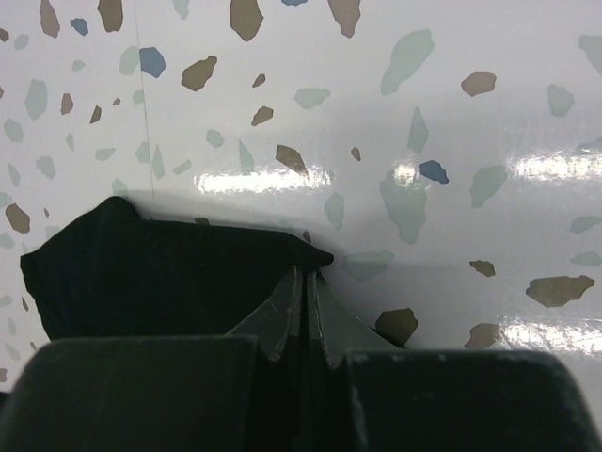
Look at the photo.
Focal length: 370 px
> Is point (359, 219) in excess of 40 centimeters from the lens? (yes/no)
No
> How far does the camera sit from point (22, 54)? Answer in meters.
0.191 meters
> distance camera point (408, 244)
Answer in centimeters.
13.8 centimeters
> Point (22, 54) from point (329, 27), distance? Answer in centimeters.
16.8 centimeters
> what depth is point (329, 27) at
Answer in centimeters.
13.5 centimeters
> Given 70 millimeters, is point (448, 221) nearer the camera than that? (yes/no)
No
